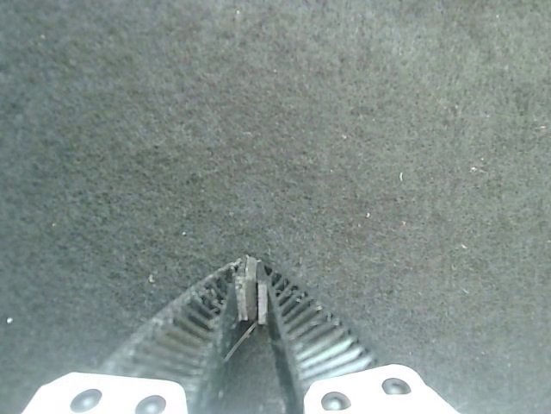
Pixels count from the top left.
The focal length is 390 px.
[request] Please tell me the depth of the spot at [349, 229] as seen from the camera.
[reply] 13.9 cm
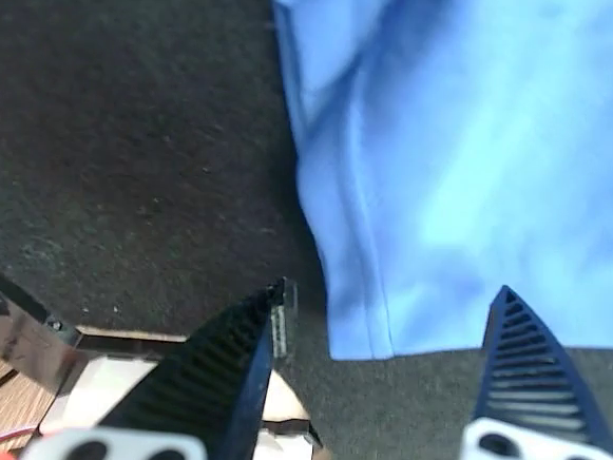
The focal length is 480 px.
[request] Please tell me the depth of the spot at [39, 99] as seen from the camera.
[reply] 13.5 cm
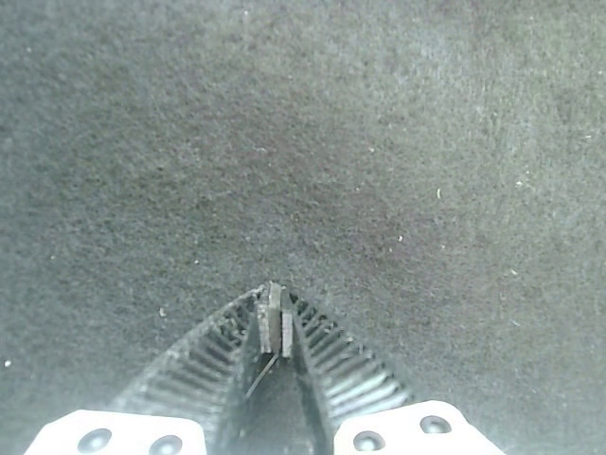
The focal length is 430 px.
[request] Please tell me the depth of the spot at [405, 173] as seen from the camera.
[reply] 14.5 cm
